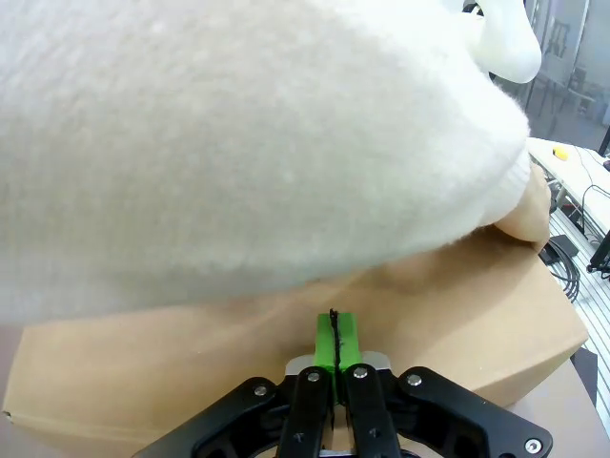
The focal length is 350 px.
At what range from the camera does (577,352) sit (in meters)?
0.412

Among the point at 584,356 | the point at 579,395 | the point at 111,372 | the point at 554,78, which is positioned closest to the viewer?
the point at 111,372

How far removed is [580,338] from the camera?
0.547 feet

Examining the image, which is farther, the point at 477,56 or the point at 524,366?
the point at 477,56

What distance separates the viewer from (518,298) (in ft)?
0.623

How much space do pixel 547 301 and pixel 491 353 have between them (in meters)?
0.071

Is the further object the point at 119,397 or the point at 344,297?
the point at 344,297

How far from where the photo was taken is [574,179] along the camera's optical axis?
762 millimetres

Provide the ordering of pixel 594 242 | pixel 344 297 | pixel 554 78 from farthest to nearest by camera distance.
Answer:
pixel 554 78 > pixel 594 242 > pixel 344 297

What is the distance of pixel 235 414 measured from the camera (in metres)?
0.086

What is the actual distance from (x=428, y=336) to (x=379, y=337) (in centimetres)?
2.6

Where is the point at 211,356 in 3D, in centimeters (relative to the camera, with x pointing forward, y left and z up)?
(15.4, 4.3, -5.9)

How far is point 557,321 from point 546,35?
11.357 feet

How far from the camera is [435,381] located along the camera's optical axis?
0.094m

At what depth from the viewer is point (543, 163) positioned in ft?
2.682

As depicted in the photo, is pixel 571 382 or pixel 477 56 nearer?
pixel 571 382

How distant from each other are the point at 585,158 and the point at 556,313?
1.134 meters

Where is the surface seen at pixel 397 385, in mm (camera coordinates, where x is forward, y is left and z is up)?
(96, -29, -47)

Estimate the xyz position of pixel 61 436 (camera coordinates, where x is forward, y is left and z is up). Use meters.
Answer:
(0.109, 0.110, -0.093)

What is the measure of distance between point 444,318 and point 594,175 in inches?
43.18

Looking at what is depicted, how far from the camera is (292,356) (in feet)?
0.511

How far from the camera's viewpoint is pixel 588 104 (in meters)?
1.987
